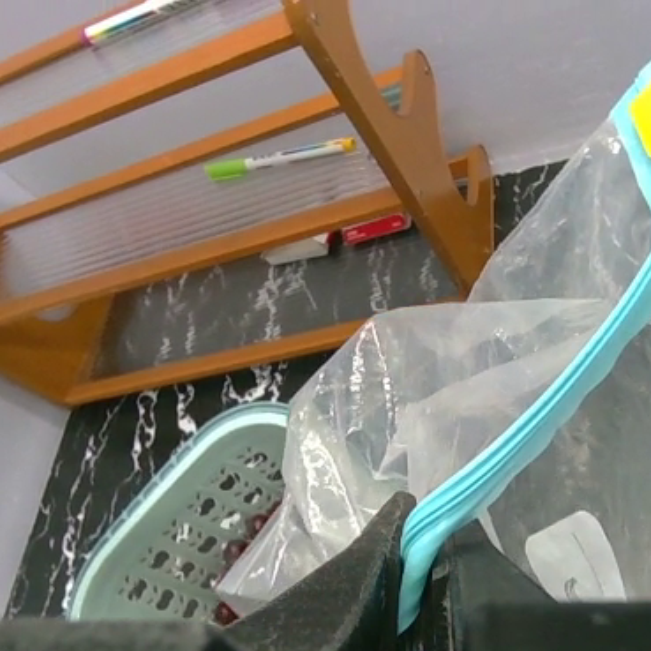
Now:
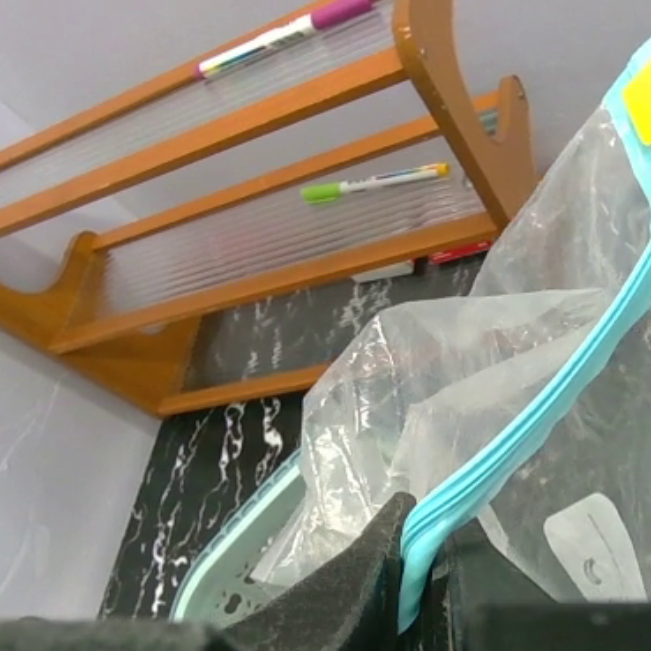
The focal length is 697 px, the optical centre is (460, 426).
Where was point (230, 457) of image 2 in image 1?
[142, 446]
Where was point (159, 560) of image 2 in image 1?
[69, 555]
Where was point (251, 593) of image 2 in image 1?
[159, 580]
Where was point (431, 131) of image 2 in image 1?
[335, 107]
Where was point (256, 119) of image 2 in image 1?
[145, 85]
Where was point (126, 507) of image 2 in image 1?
[33, 501]
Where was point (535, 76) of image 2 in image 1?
[442, 52]
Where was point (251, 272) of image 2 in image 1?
[155, 251]
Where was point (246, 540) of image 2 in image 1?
[146, 525]
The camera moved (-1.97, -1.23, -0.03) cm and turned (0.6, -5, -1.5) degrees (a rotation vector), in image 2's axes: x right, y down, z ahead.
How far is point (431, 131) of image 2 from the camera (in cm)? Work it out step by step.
In image 1: (335, 107)
Lens distortion: small
With the camera's turn undone = (335, 107) rotated by (-0.6, 5, 1.5) degrees = (406, 117)
Shift in x = 406 - 431 = -25 px
Pixels from centre = 406 - 460 = -54 px
Depth = (focal length * move right - pixels from centre * move ahead) / shift = (697 * (-1.97) - (-54) * (-0.03)) / (-25) = (-1373.09 - 1.62) / (-25) = -1374.71 / (-25) = 55.0 cm
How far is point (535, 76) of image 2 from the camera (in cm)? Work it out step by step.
In image 1: (442, 52)
Lens distortion: small
With the camera's turn undone = (442, 52) rotated by (-0.6, 5, 1.5) degrees = (512, 61)
Shift in x = 512 - 535 = -23 px
Pixels from centre = 512 - 460 = 52 px
Depth = (focal length * move right - pixels from centre * move ahead) / shift = (697 * (-1.97) - 52 * (-0.03)) / (-23) = (-1373.09 - (-1.56)) / (-23) = -1371.53 / (-23) = 59.6 cm
